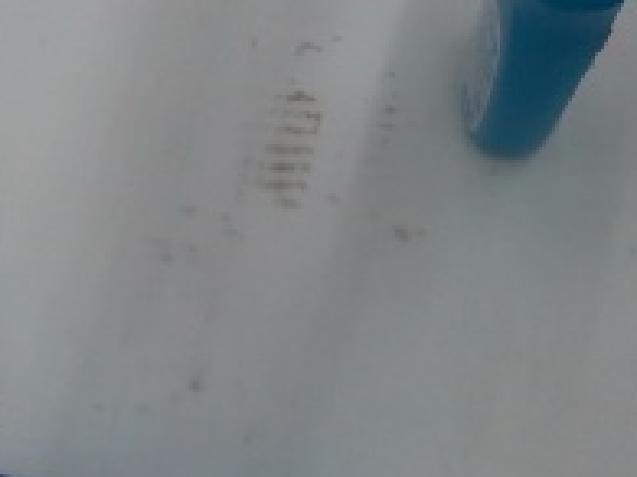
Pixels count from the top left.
Prompt: What distance is the spot at (x=325, y=1) from the camera at?
a. 45 cm
b. 31 cm
c. 90 cm
d. 64 cm
Response: a.

Prompt: What's the distance from my viewpoint to the spot at (x=266, y=50)?
a. 44 cm
b. 12 cm
c. 83 cm
d. 23 cm
Response: a.

Prompt: what depth is the spot at (x=416, y=86) at
a. 140 cm
b. 252 cm
c. 78 cm
d. 43 cm
Response: d.

Prompt: does the spot at (x=579, y=289) exceed 20 cm in distance from the camera
a. No
b. Yes
Response: b.

Prompt: Find the depth of the spot at (x=592, y=357).
a. 21 cm
b. 39 cm
Response: b.

Prompt: is the spot at (x=298, y=269) closer than 93 cm to the camera
a. Yes
b. No
Response: a.

Prompt: How far from the camera would you say the spot at (x=227, y=387) is?
a. 39 cm
b. 28 cm
c. 56 cm
d. 80 cm
Response: a.

